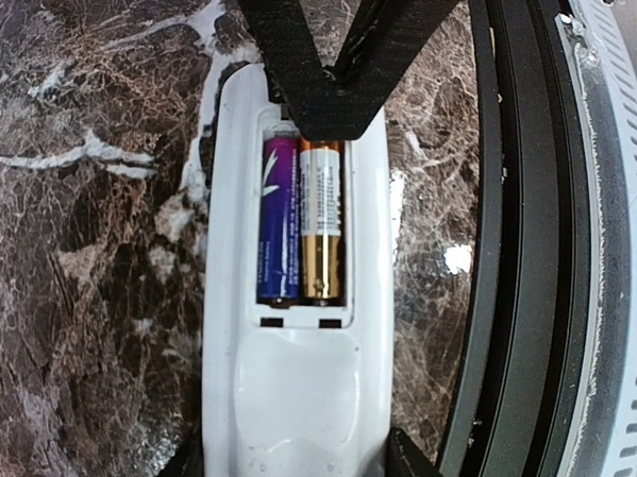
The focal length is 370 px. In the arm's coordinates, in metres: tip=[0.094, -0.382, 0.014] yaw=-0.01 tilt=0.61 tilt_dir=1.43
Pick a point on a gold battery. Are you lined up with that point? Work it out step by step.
Gold battery: pixel (319, 156)
Where the gripper would land if lowered straight down: (296, 449)
Gap right in the picture ≈ 0.005 m
Gap up in the picture ≈ 0.078 m
Picture right, in the arm's axes = (cos(yaw), sin(yaw)) = (cos(-0.01), sin(-0.01)) = (1.000, -0.010)
Picture up, in the arm's axes = (-sin(yaw), cos(yaw)) = (0.010, 1.000)
Move = gap right · picture right + gap up · picture up = 0.005 · (1.000, -0.010) + 0.078 · (0.010, 1.000) = (0.006, 0.078) m
Goal = tip + move = (0.094, -0.382) + (0.006, 0.078) = (0.100, -0.304) m
Length of the move = √(0.006² + 0.078²) = 0.078 m
Lined up (within 0.02 m)? 0.078 ≥ 0.02, so no
